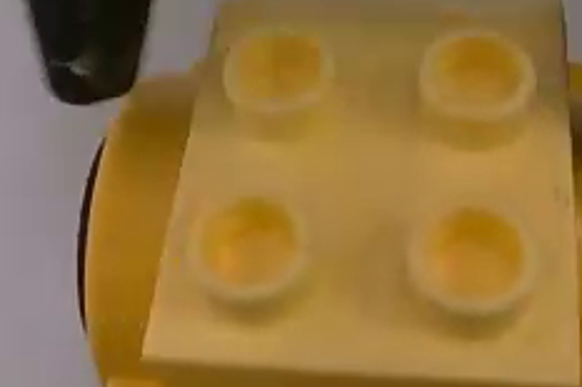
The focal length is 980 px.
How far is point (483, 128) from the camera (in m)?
0.079
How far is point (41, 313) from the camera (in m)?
0.121
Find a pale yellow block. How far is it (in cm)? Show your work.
Position in the image: (358, 153)
Edges: (168, 223), (573, 223)
Size in pixels = 573 − 168 = 405 px
Real size ≈ 3.2 cm
Distance = focal length × real size / size in pixels = 980 × 3.2 / 405 = 7.7 cm
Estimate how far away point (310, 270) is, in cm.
7.4
